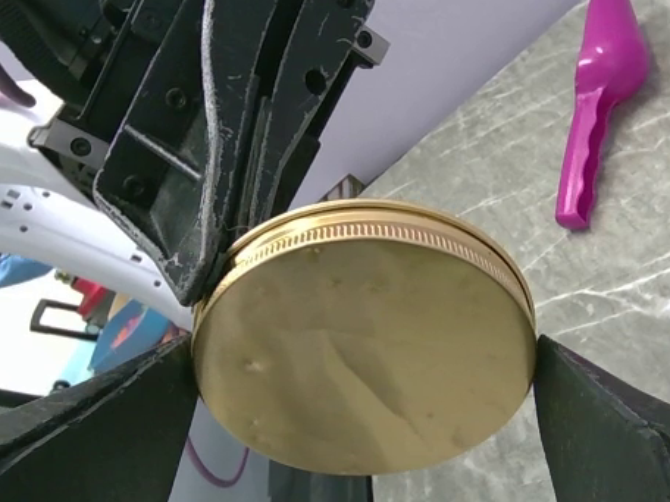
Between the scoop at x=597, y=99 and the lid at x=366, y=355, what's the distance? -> approximately 39.8 cm
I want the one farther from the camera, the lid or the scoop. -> the scoop
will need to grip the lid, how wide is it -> approximately 7.7 cm
